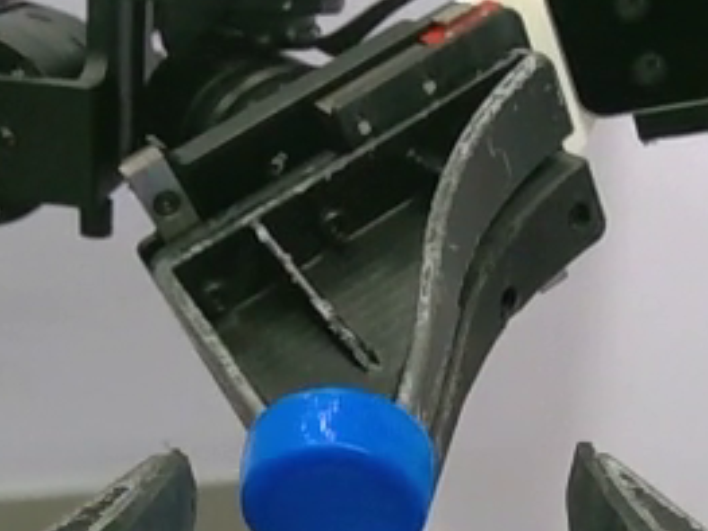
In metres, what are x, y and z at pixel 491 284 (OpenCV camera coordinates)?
(0.029, 0.004, 0.223)

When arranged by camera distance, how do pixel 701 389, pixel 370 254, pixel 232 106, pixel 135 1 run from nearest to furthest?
pixel 370 254, pixel 232 106, pixel 135 1, pixel 701 389

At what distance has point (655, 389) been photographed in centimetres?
84.8

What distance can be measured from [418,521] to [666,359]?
0.731 meters

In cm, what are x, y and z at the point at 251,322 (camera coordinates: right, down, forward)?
(-2.1, 1.2, 22.3)

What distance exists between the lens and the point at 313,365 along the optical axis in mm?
210

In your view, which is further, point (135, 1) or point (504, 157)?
point (135, 1)

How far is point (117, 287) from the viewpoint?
927mm

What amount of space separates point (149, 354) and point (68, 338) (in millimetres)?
82

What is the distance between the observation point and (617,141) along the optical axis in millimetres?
899

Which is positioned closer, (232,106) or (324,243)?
(324,243)

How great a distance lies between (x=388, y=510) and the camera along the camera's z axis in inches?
6.12

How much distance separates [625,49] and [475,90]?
0.160 feet

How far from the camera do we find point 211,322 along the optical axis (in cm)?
22.3

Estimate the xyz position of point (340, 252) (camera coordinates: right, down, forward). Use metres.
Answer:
(-0.003, -0.003, 0.231)

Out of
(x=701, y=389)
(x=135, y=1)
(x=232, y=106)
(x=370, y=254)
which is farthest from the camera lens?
(x=701, y=389)

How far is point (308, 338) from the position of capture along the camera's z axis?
21.5 cm

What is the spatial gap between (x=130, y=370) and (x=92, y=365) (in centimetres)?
3.8

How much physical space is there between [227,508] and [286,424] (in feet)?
2.769

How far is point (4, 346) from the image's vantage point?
0.894m

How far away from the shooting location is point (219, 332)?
0.726ft

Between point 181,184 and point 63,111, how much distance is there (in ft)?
0.288
